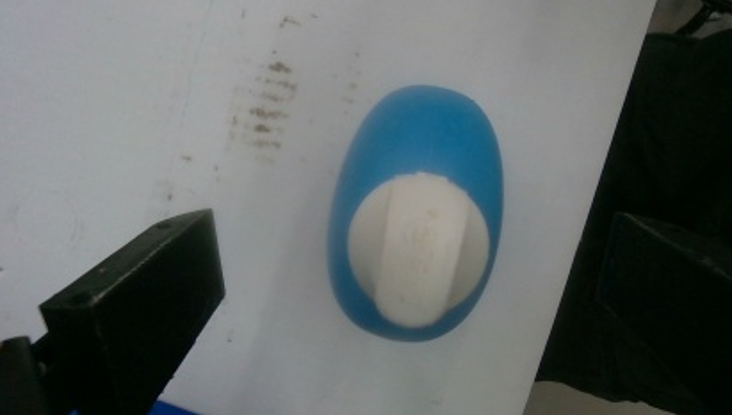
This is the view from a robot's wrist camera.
extra depth of the spot at column 255, row 57 over the spot at column 54, row 312: 22 centimetres
depth to the spot at column 79, row 48: 29 centimetres
the spot at column 260, row 376 depth: 29 centimetres
distance from camera to the spot at column 335, row 380: 28 centimetres
the spot at column 234, row 125 distance to camera: 28 centimetres
